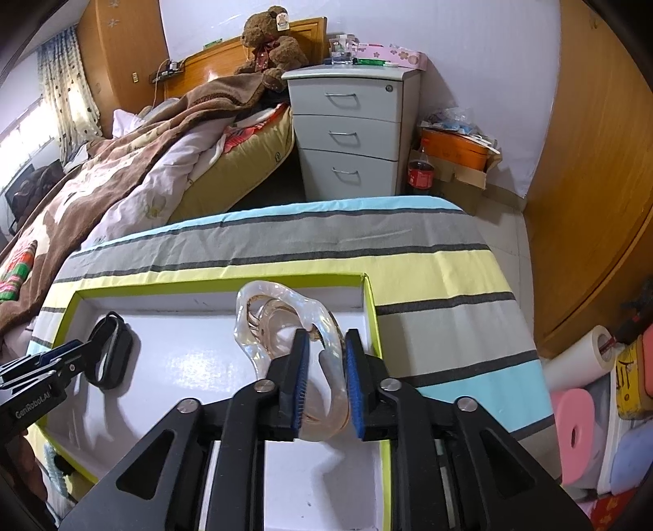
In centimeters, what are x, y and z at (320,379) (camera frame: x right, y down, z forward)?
(-0.3, 6.1, 13.6)

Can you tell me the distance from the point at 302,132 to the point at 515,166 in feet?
3.275

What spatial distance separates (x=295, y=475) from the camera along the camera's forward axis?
103mm

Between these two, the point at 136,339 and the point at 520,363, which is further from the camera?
the point at 136,339

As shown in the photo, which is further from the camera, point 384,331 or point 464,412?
point 384,331

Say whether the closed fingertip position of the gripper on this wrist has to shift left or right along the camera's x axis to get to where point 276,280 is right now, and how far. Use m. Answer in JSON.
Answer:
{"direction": "left", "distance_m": 0.030}

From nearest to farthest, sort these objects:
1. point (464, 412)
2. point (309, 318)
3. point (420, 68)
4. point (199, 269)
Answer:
1. point (464, 412)
2. point (309, 318)
3. point (199, 269)
4. point (420, 68)

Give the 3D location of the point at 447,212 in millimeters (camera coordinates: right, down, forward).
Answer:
(123, -62, 225)

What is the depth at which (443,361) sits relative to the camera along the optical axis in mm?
138

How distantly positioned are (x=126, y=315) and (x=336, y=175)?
86.0 centimetres

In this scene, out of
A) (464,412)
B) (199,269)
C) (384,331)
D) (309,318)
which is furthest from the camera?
(199,269)

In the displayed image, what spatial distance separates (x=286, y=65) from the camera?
709 mm

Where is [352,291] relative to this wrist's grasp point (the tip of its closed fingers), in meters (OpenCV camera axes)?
(0.016, -0.027, 0.022)

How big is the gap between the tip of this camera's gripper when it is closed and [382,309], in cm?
5.4

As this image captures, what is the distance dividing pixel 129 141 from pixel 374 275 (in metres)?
1.347

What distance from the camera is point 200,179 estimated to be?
0.610 meters

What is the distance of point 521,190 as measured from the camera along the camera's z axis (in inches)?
36.66

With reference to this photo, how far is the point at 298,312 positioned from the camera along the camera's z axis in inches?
5.00

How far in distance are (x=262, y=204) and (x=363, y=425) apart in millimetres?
1039

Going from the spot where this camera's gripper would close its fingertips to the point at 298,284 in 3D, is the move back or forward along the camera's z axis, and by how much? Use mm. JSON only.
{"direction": "forward", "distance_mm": 21}

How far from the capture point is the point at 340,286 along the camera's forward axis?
15.0 centimetres

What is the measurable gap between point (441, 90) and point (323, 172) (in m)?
0.667

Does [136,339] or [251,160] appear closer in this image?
[136,339]

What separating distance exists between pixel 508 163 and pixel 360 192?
0.778m

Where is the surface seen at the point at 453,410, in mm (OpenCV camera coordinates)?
(42, 44, 65)

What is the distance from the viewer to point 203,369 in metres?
0.144

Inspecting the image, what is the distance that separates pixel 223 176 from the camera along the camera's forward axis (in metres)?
0.672
